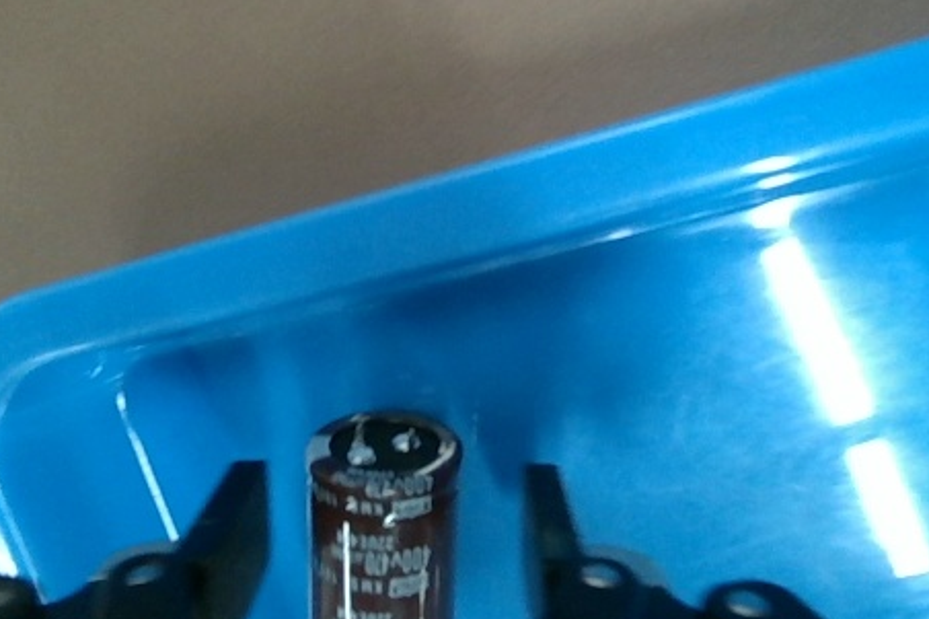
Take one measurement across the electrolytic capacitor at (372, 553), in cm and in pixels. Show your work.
True span ~ 2.5 cm
Opposite edges: (311, 553), (453, 553)
Span in the image = 453 - 311 = 142 px
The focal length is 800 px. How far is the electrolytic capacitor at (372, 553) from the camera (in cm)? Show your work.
Distance from the camera = focal length * true span / span in the image = 800 * 2.5 / 142 = 14.1 cm
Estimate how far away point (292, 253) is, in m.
0.131
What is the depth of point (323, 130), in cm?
15.9
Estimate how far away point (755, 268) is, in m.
0.149
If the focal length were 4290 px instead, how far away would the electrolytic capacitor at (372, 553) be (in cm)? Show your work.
Distance from the camera = focal length * true span / span in the image = 4290 * 2.5 / 142 = 75.5 cm
